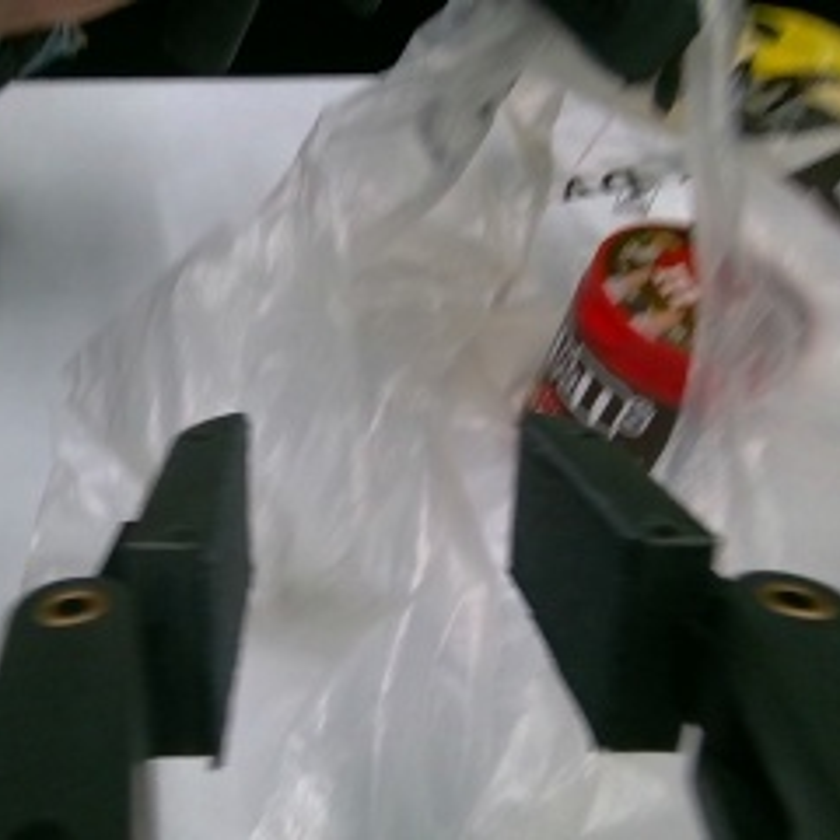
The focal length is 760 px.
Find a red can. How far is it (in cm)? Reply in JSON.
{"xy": [614, 376], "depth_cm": 21.5}
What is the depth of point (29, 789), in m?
0.047
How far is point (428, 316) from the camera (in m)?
0.294
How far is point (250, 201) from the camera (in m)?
0.340
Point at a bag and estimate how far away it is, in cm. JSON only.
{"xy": [351, 323], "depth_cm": 29.2}
